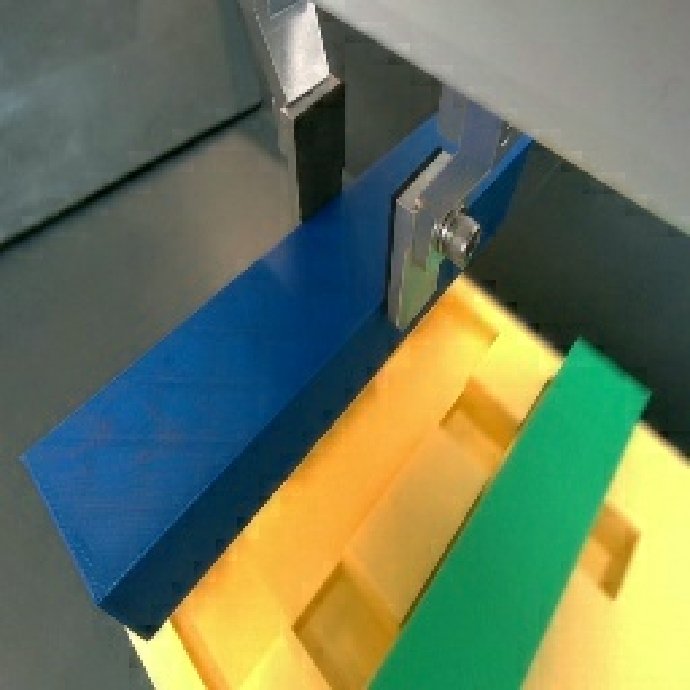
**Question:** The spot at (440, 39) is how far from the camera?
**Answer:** Looks like 7 cm.

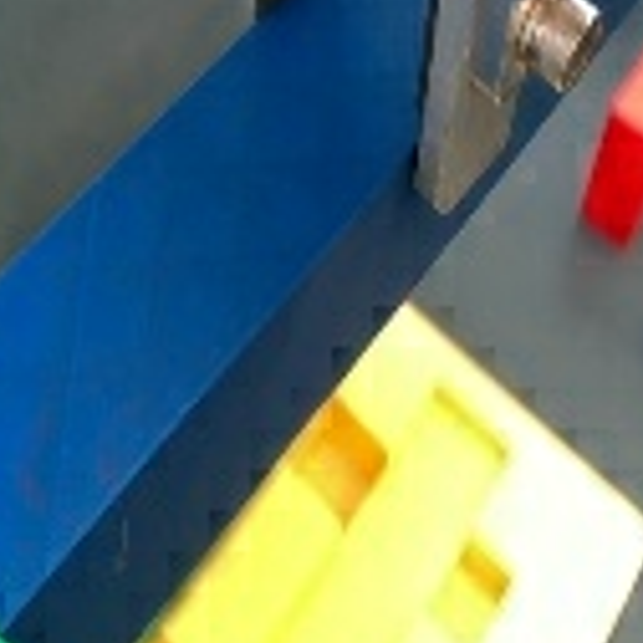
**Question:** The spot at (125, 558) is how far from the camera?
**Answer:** Looks like 13 cm.

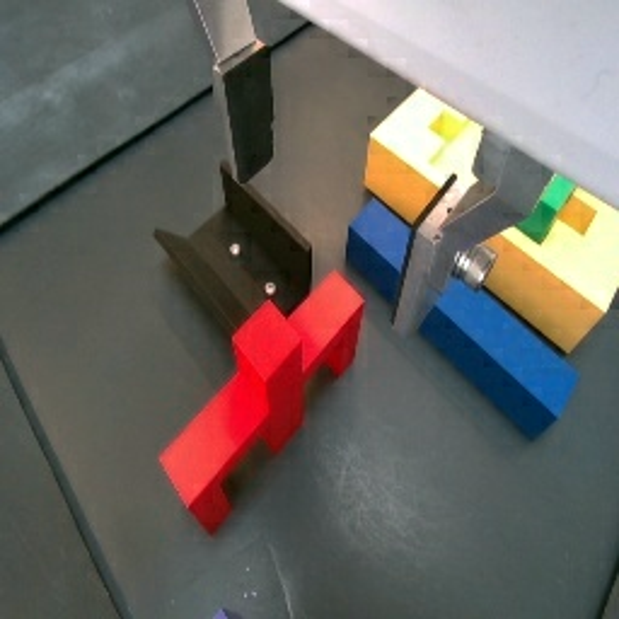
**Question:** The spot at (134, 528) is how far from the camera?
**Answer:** Looks like 27 cm.

